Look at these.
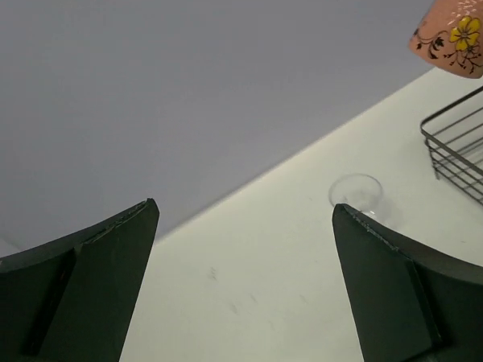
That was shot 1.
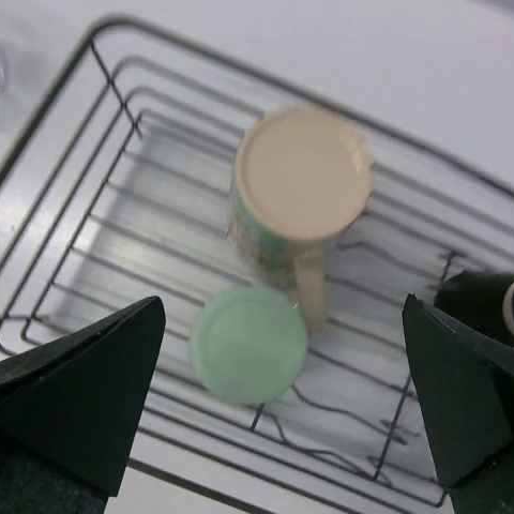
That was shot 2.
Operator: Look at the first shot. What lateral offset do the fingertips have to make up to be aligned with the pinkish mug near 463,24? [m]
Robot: right by 0.191m
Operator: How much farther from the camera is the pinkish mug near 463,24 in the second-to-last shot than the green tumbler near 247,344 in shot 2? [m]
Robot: 0.072m
